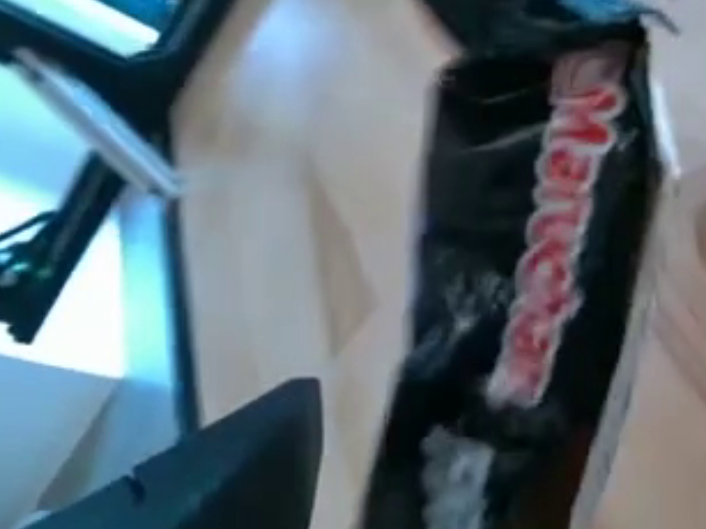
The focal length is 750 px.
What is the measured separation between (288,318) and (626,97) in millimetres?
264

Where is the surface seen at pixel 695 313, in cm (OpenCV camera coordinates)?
(8.6, 1.2, 17.7)

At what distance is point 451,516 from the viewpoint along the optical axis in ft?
0.35

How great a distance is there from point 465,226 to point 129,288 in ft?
1.53

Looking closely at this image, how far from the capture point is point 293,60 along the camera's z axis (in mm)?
439

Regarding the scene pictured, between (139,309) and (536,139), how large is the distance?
44.8 centimetres

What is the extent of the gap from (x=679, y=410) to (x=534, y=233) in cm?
9.7

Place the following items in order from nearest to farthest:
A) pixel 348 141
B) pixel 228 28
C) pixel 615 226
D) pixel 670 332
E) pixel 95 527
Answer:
pixel 95 527
pixel 615 226
pixel 670 332
pixel 348 141
pixel 228 28

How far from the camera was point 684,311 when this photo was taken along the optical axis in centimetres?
18.0

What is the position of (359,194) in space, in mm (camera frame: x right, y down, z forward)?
(4, -31, 330)

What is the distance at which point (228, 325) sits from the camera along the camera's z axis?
39.8 cm

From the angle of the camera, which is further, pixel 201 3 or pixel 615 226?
pixel 201 3

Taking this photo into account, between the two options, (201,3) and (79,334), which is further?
(79,334)

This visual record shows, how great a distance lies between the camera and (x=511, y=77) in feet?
0.35

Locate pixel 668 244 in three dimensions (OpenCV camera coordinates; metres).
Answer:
(0.084, -0.005, 0.190)

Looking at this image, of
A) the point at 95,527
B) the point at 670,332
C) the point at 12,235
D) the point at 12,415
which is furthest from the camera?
the point at 12,415

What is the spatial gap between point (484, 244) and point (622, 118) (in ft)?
0.09

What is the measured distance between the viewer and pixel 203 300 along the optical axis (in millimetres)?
435

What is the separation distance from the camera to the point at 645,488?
0.17 m

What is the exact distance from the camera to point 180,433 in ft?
1.32

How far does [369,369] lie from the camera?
0.28m

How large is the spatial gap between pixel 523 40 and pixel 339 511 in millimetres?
208
